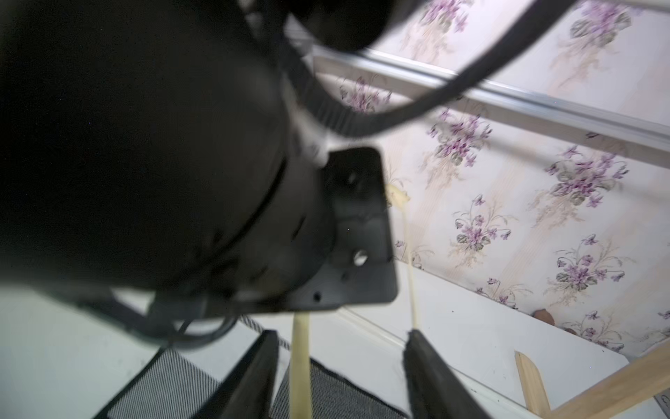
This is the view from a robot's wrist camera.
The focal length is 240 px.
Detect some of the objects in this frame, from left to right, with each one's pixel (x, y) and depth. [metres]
- wooden stick: [535, 397], 0.372 m
- brown round object: [542, 314], 0.550 m

